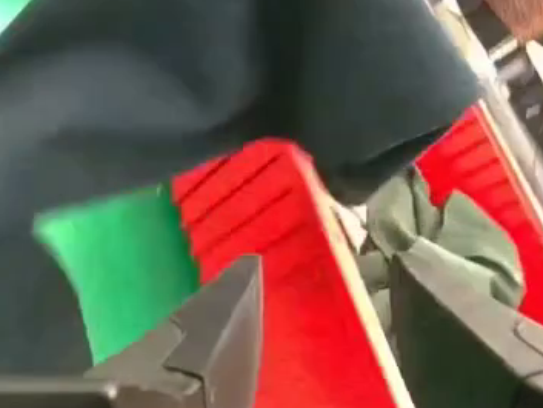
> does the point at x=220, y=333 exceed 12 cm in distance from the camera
No.
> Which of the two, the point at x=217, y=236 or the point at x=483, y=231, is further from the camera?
The point at x=483, y=231.
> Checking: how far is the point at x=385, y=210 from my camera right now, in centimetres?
Approx. 64.8 cm.
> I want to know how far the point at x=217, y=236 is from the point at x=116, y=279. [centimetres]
Approx. 10.9 cm.
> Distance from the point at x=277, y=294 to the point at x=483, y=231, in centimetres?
Approx. 34.3 cm.
